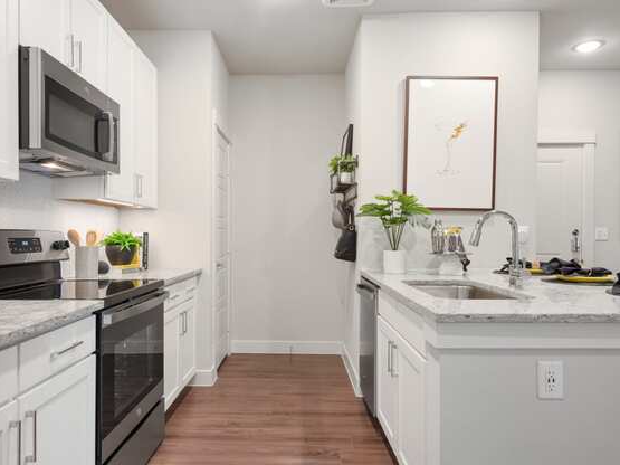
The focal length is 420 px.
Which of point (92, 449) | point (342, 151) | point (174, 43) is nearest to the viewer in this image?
point (92, 449)

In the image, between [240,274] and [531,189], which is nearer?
[531,189]

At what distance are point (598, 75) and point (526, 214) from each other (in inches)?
76.8

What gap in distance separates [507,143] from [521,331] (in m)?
1.97

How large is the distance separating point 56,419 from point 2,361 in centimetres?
36

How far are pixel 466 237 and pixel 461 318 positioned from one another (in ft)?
5.71

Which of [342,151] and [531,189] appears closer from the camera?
[531,189]

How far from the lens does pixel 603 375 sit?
1389mm

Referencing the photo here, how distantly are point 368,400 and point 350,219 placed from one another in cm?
130

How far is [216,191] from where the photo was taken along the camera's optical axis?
3.36 metres

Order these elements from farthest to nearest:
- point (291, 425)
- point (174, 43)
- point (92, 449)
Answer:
point (174, 43)
point (291, 425)
point (92, 449)

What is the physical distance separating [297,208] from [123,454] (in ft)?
9.05

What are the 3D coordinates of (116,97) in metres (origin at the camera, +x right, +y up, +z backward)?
(-1.13, 0.78, -2.42)

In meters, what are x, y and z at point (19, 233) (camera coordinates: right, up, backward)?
(-1.34, 0.00, -1.89)

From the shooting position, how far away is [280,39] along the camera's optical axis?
339cm

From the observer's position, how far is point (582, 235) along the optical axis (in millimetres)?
3923

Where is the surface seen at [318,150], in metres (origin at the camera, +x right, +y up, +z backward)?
(0.08, 0.80, -4.16)

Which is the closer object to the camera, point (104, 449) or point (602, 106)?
point (104, 449)

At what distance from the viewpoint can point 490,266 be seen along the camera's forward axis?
2991mm

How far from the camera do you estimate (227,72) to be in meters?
4.01

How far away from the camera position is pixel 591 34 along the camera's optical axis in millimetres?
3317

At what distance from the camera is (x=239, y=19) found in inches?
120

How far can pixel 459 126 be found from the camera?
294 cm
